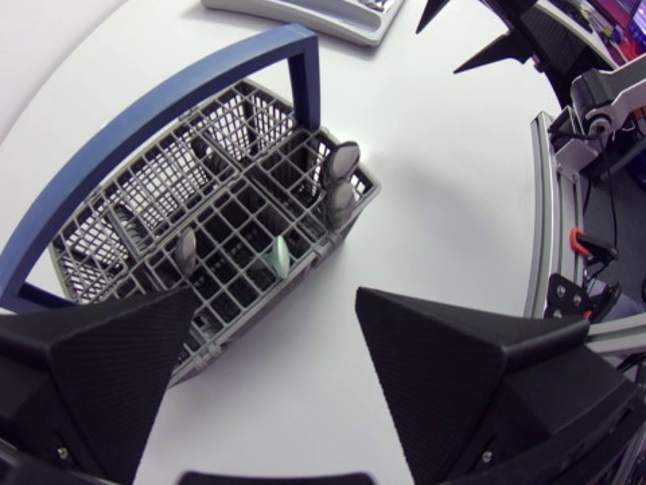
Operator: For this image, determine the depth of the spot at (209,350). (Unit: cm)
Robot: That's 16.3 cm.
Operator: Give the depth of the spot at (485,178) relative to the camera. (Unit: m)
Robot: I'd say 0.363 m.
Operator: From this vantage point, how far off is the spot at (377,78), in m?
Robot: About 0.391 m from the camera.
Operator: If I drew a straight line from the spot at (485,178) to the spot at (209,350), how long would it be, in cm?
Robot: 37.8 cm or so.
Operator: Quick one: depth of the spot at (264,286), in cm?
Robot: The depth is 18.4 cm.
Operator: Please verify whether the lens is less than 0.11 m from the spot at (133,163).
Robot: No.
